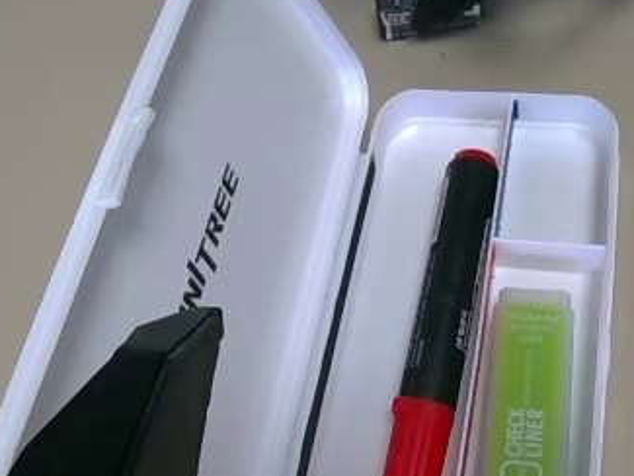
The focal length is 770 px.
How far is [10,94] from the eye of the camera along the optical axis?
365 mm

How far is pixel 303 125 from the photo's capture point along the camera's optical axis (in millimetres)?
263

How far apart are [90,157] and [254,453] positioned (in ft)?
0.539

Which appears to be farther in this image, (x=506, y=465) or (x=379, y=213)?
(x=379, y=213)

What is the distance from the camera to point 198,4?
0.742 feet

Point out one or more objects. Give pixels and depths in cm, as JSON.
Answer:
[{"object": "lid", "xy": [164, 279], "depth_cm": 20.4}, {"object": "lime-green stick", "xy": [523, 473], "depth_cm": 20.6}, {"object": "red marker", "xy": [434, 340], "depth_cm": 23.2}]

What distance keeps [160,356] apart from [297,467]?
14.0cm

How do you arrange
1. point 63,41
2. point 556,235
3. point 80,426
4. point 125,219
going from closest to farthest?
point 80,426 → point 125,219 → point 556,235 → point 63,41

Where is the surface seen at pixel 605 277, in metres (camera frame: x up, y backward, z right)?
(-0.013, -0.243, 0.094)

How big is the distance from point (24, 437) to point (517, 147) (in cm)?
19.5

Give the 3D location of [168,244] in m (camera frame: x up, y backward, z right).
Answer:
(-0.002, -0.207, -0.038)

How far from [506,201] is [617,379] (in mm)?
74

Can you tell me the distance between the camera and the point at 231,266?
0.227 metres

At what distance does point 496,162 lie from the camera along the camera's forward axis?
0.889ft

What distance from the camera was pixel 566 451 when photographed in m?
0.210

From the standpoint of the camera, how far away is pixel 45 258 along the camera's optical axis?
0.307 m

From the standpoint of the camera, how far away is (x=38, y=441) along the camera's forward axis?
0.085 meters

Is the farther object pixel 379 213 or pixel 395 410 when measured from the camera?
pixel 379 213
